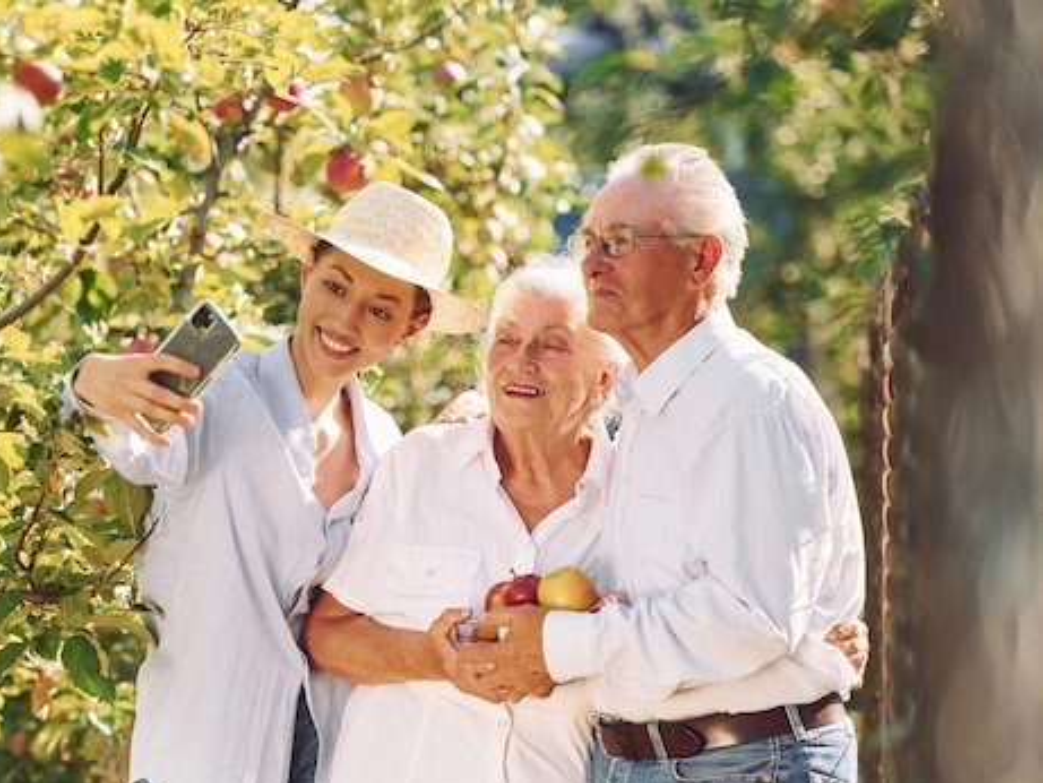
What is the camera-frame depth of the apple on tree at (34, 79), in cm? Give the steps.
Edge pixels: (12, 79), (63, 79)
Physical span across the view ≈ 7.0 cm
Span in the image = 63 − 12 = 51 px
Focal length ≈ 2210 px
Distance = focal length × physical span / span in the image = 2210 × 7.0 / 51 = 303.3 cm
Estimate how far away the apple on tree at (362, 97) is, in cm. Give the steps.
Edge pixels: (347, 78), (371, 111)
Physical span across the view ≈ 9.5 cm
Span in the image = √((371 − 347)² + (111 − 78)²) = 41 px
Distance = focal length × physical span / span in the image = 2210 × 9.5 / 41 = 512.1 cm
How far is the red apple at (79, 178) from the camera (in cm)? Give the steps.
Edge pixels: (55, 181), (98, 181)
Physical span across the view ≈ 8.0 cm
Span in the image = 98 − 55 = 43 px
Distance = focal length × physical span / span in the image = 2210 × 8.0 / 43 = 411.2 cm
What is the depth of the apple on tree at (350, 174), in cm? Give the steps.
Edge pixels: (344, 146), (344, 195)
Physical span across the view ≈ 10.5 cm
Span in the image = 195 − 146 = 49 px
Distance = focal length × physical span / span in the image = 2210 × 10.5 / 49 = 473.6 cm
